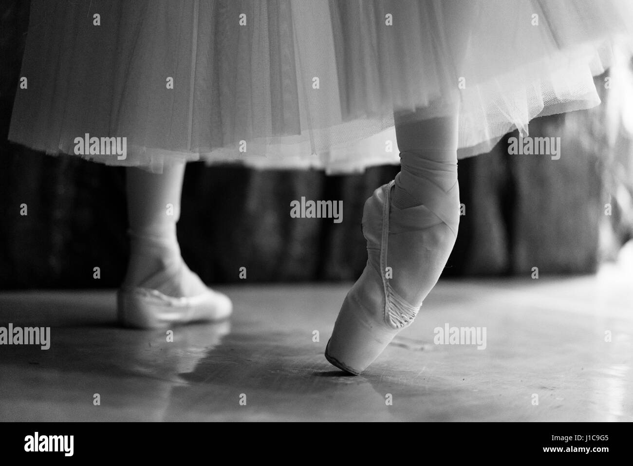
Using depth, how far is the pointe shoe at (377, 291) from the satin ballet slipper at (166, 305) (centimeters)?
40.6 cm
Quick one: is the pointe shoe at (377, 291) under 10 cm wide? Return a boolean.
True
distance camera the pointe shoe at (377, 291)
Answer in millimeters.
1035 mm
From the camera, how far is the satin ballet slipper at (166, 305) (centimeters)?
132.6 cm
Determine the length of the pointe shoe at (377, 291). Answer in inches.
8.6 in
